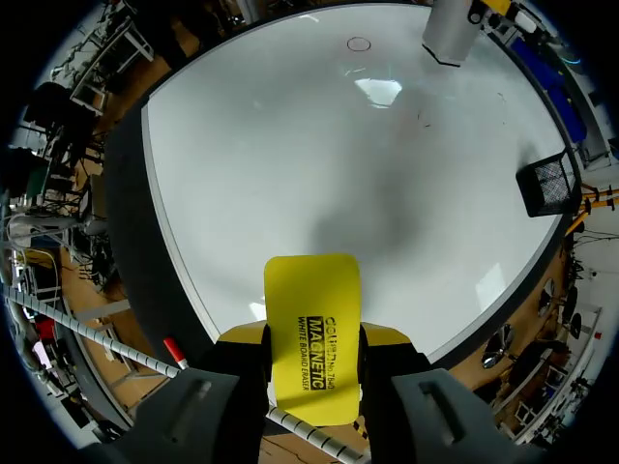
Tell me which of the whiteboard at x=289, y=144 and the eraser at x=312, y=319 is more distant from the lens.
the whiteboard
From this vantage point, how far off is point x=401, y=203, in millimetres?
approximately 191 mm
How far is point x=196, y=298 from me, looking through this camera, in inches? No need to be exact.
approximately 8 in
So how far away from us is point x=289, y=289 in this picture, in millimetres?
approximately 97 mm
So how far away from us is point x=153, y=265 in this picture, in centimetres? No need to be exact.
approximately 21 cm
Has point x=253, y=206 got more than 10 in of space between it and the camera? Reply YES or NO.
NO
